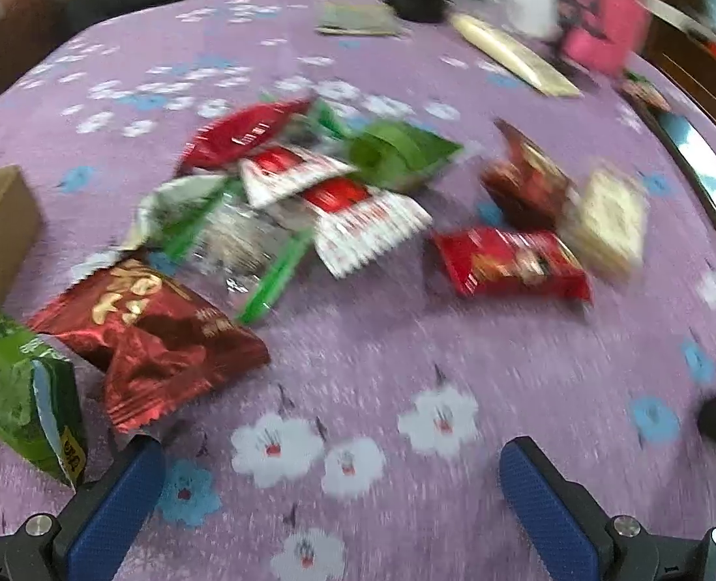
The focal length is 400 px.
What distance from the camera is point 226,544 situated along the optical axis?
89 millimetres

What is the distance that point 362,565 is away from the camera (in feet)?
0.291

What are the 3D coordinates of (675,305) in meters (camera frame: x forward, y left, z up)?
(0.149, -0.154, -0.003)

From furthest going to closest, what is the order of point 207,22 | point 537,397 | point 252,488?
point 207,22
point 537,397
point 252,488

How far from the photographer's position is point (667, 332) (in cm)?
14.0

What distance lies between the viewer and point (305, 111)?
15.6cm

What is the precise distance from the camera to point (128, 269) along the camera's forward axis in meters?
0.111

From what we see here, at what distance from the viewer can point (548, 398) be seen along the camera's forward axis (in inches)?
4.77

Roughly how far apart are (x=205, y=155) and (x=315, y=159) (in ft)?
0.141

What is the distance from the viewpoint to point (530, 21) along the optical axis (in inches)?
13.70

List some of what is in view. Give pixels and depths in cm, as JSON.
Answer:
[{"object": "green packet", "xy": [27, 389], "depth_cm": 7.6}, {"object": "dark red packet", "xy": [150, 340], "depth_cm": 9.7}, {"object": "yellow biscuit pack", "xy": [607, 220], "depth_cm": 16.4}, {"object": "purple flowered tablecloth", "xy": [372, 344], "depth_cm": 13.0}]

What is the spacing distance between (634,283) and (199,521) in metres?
0.198

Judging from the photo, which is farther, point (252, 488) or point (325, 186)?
point (325, 186)

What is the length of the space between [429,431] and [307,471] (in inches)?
1.49

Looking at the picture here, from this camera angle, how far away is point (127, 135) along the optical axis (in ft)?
0.670

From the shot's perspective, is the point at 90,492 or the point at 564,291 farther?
the point at 564,291

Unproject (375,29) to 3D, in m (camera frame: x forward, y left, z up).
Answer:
(0.323, -0.020, 0.250)

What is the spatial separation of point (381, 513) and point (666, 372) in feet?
0.424
